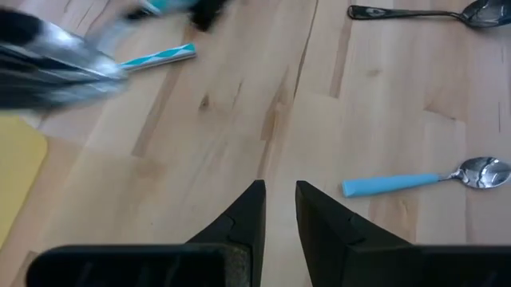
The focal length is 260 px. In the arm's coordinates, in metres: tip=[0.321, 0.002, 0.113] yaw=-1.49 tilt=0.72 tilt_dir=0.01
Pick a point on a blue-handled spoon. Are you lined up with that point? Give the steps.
Blue-handled spoon: pixel (483, 172)
Going straight down, the gripper lands at: (262, 218)
Gap right in the image ≈ 0.202 m
Gap up in the image ≈ 0.040 m
Image right, in the arm's axes = (cos(yaw), sin(yaw)) = (cos(-1.49), sin(-1.49)) = (0.081, -0.997)
Image up, in the arm's axes = (-sin(yaw), cos(yaw)) = (0.997, 0.081)
Move = gap right × image right + gap up × image up = 0.202 × (0.081, -0.997) + 0.040 × (0.997, 0.081) = (0.056, -0.198) m
Target = tip + move = (0.321, 0.002) + (0.056, -0.198) = (0.377, -0.196) m
Distance to move = √(0.056² + (-0.198)²) = 0.206 m
Lined up (within 0.02 m)? 0.206 ≥ 0.02, so no
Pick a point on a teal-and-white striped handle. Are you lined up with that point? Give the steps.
Teal-and-white striped handle: pixel (180, 53)
Going straight down, the gripper lands at: (262, 218)
Gap right in the image ≈ -0.083 m
Gap up in the image ≈ 0.159 m
Image right, in the arm's axes = (cos(yaw), sin(yaw)) = (cos(-1.49), sin(-1.49)) = (0.081, -0.997)
Image up, in the arm's axes = (-sin(yaw), cos(yaw)) = (0.997, 0.081)
Move = gap right × image right + gap up × image up = -0.083 × (0.081, -0.997) + 0.159 × (0.997, 0.081) = (0.152, 0.096) m
Target = tip + move = (0.321, 0.002) + (0.152, 0.096) = (0.473, 0.098) m
Distance to move = √(0.152² + 0.096²) = 0.180 m
Lined up (within 0.02 m)? 0.180 ≥ 0.02, so no
